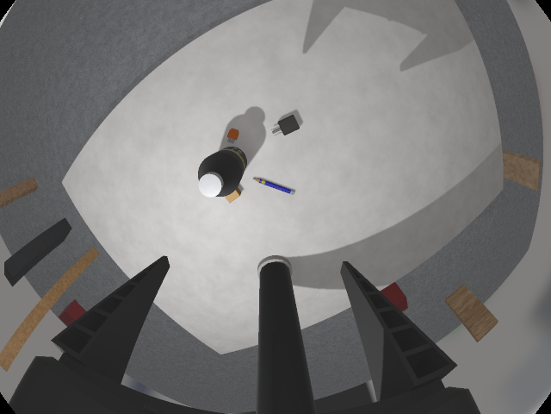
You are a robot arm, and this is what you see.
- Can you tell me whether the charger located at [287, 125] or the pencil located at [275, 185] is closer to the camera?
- the charger
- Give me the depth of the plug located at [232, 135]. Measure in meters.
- roughly 0.394 m
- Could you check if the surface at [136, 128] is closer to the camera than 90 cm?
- yes
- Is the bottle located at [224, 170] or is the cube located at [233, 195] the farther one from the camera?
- the cube
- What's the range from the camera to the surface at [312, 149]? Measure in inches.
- roughly 16.7 in
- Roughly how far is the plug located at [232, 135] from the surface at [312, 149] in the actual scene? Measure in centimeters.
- roughly 16.9 cm
